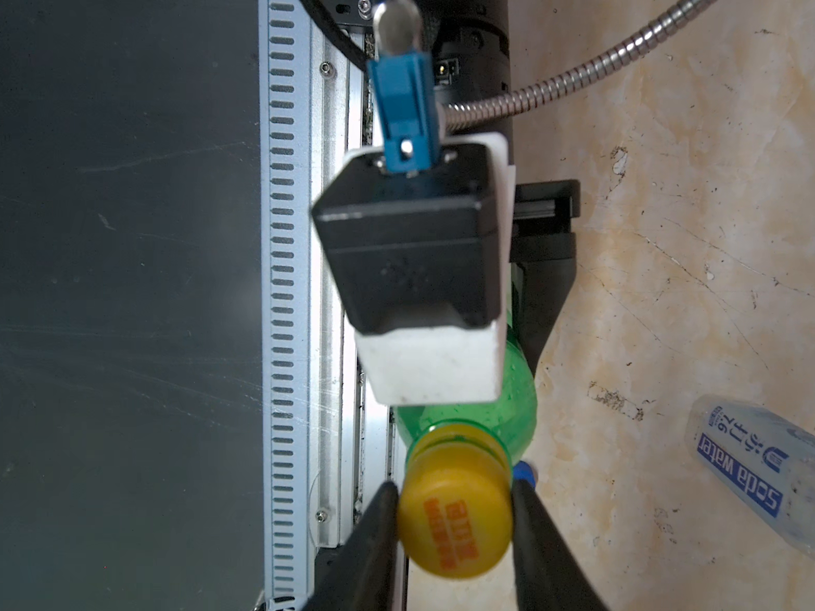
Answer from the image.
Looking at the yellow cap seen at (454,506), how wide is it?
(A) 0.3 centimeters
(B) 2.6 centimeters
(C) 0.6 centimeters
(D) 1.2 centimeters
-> B
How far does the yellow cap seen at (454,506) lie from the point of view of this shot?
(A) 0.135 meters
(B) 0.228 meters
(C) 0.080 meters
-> C
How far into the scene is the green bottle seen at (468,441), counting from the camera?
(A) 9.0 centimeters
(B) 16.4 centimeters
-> A
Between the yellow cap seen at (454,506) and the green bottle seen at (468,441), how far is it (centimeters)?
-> 1.5 centimeters
